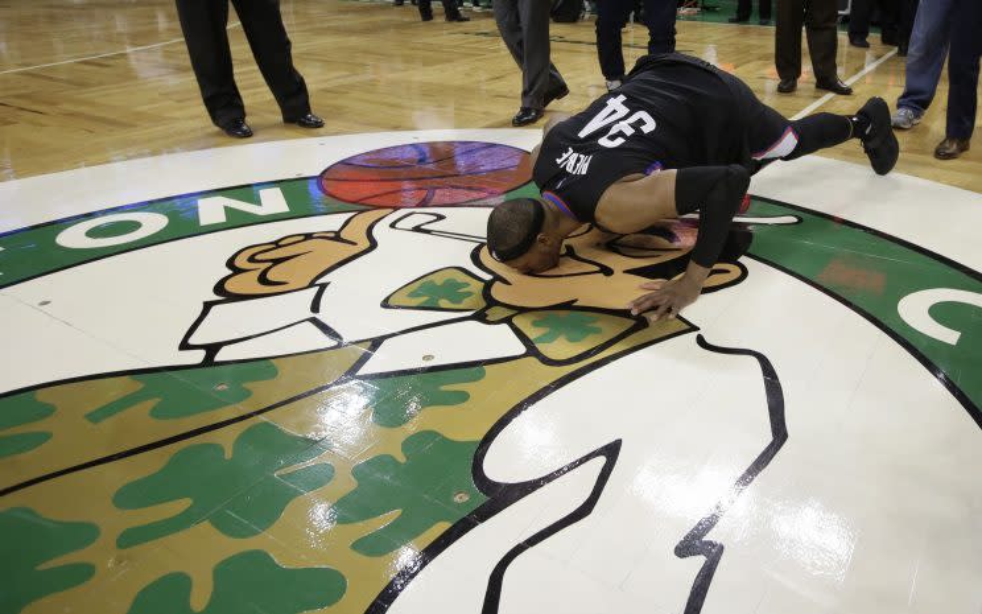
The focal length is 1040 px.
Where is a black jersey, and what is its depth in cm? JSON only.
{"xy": [643, 132], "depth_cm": 354.1}
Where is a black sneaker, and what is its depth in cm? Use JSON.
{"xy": [879, 136], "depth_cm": 432.5}
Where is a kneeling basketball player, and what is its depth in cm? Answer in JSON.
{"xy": [665, 168], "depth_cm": 353.0}
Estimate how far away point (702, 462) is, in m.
2.732
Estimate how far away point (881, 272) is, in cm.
354.4
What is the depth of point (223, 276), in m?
3.694
